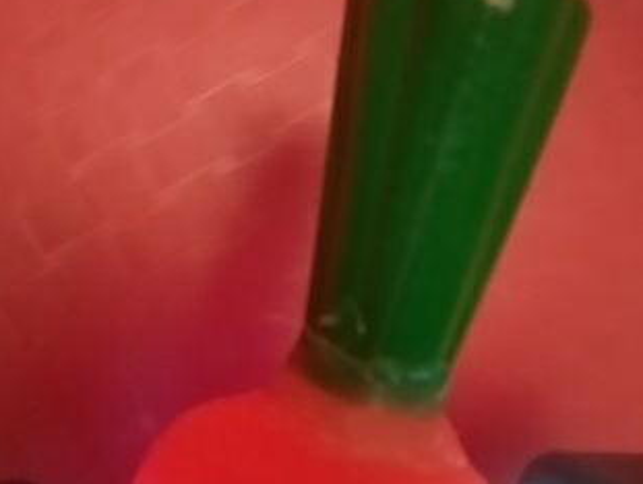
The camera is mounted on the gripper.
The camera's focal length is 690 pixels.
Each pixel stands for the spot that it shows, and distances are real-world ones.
dist the point at (170, 73) to the point at (540, 290)	5.8 centimeters
range to the point at (300, 158)	9.1 centimeters
distance from camera to the point at (170, 73)	8.7 centimeters
sensor-to-point at (34, 400) distance	8.4 centimeters
the point at (540, 290) camera distance	9.7 centimeters
measured depth of the point at (129, 75)	8.6 centimeters
point-to-point distance the point at (116, 13)–the point at (34, 400)	5.1 centimeters
the point at (300, 158) to the point at (621, 143) straight line	4.5 centimeters
